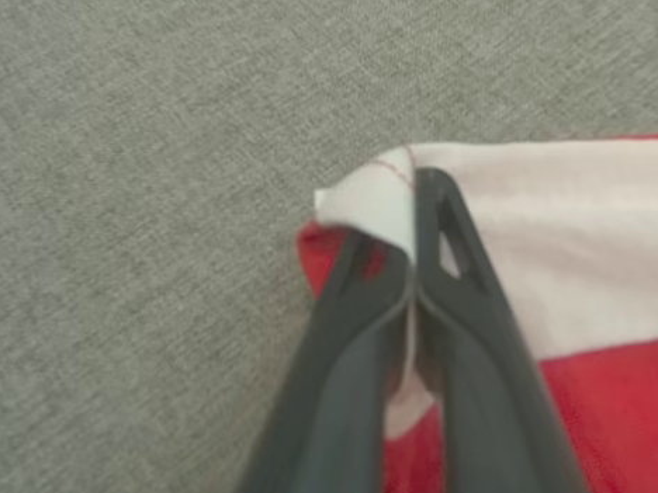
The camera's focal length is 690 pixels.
Which one's further back, pixel 24,197 or pixel 99,443? Tell me briefly.
=> I think pixel 24,197.
Which one's further back, pixel 45,118 or pixel 89,437? Tell me briefly.
=> I think pixel 45,118.
At what distance from the camera does pixel 591,107 appear? (Unit: millimeters) Roughly is fine. Tell me briefly.
=> 140 millimeters from the camera.
